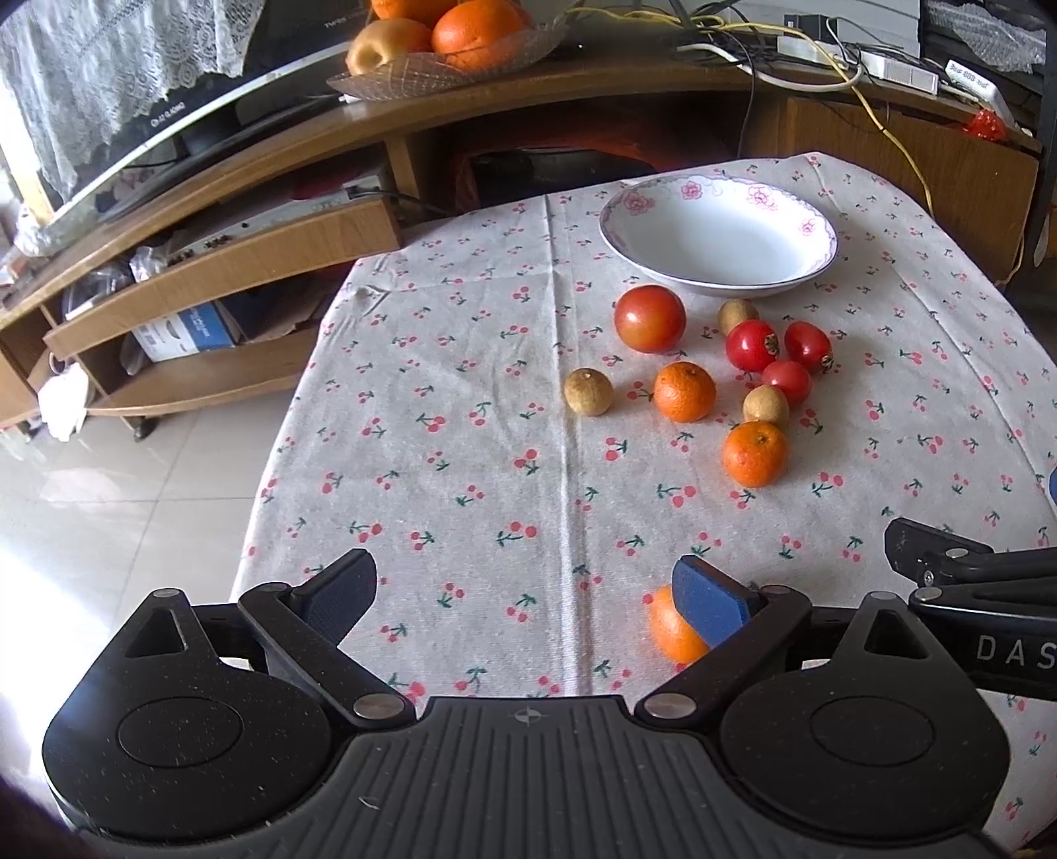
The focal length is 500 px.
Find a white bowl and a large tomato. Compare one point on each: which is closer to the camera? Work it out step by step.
White bowl: at (728, 236), depth ≈ 35.8 cm
Large tomato: at (651, 314), depth ≈ 27.0 cm
Compare the depths: 27.0 < 35.8
Answer: large tomato
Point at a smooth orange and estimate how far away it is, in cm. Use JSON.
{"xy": [677, 639], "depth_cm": 16.9}
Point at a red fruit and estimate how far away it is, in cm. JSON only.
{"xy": [750, 341], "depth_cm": 25.0}
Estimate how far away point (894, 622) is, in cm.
7.2
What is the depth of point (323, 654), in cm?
7.2
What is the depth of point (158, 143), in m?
0.510
